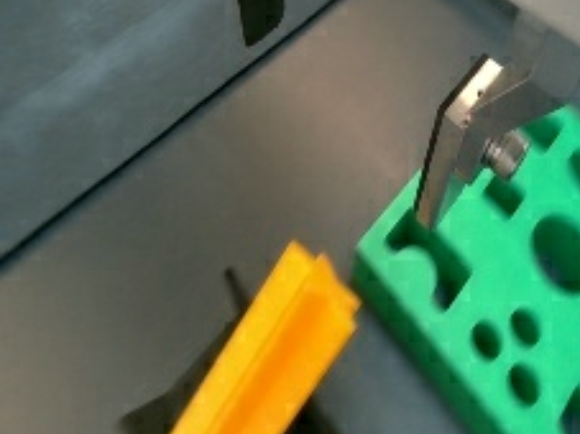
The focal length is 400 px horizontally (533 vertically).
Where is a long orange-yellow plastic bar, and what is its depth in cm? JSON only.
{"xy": [300, 317], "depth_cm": 21.9}
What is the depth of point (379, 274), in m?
0.309
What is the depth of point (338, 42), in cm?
47.8
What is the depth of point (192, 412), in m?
0.256
